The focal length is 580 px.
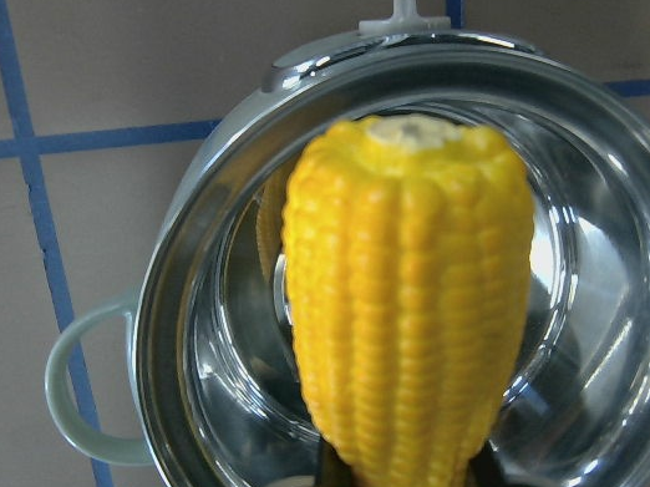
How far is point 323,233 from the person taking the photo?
10.8 centimetres

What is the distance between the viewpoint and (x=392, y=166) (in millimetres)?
105

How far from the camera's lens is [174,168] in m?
0.330

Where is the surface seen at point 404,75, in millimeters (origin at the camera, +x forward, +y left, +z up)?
(205, -28, 60)

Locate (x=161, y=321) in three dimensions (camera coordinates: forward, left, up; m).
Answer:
(0.212, 0.059, -0.028)

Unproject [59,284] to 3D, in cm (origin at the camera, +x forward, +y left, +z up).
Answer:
(34.1, 15.3, -2.4)

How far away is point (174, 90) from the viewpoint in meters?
0.319

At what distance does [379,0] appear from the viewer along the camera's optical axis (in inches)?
12.50

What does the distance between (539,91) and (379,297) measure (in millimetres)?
144

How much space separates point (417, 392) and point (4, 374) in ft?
1.043

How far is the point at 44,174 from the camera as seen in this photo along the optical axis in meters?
0.324

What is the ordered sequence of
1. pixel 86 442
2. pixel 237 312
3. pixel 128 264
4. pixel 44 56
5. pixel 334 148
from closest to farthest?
pixel 334 148, pixel 86 442, pixel 237 312, pixel 44 56, pixel 128 264

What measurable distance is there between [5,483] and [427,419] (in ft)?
1.159

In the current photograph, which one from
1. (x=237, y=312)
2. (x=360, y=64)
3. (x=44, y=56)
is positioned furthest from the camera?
(x=44, y=56)

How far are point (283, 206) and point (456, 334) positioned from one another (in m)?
0.170

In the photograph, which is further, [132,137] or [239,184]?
[132,137]

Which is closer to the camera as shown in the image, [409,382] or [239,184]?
[409,382]

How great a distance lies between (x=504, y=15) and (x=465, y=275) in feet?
0.890

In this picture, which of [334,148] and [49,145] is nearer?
[334,148]

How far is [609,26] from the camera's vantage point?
0.334 metres

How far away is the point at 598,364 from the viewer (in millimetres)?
278

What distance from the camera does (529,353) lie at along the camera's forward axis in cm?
31.1

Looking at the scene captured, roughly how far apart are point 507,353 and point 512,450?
198mm
